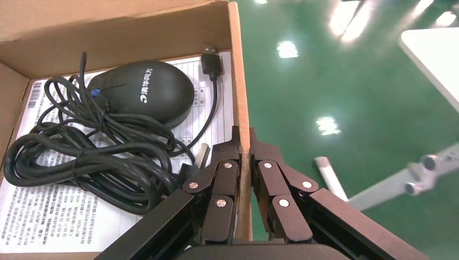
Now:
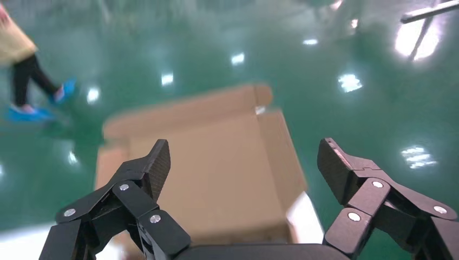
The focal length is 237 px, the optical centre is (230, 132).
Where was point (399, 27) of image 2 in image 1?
[337, 3]
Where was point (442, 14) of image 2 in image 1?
[371, 1]
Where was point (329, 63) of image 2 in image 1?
[272, 26]
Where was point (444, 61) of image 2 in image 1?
[365, 45]
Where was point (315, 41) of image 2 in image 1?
[265, 2]
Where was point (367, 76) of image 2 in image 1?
[303, 46]
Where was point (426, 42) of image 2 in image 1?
[354, 24]
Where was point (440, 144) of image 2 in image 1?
[348, 116]
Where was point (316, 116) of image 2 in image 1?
[252, 78]
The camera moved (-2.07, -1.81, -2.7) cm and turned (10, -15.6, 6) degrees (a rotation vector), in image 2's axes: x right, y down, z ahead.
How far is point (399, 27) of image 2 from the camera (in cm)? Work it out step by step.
In image 1: (337, 3)
Lens distortion: small
Corrected for the turn = (337, 3) rotated by (-10, 15.6, -6) degrees = (399, 22)
Parallax in y = 22 − 27 = -5 px, too small to triangulate
Depth by eye ≈ 160.9 cm
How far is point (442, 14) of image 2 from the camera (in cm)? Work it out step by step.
In image 1: (371, 1)
Lens distortion: small
Corrected for the turn = (371, 1) rotated by (-10, 15.6, -6) degrees = (442, 11)
Parallax in y = 11 − 14 = -3 px, too small to triangulate
Depth by eye ≈ 161.0 cm
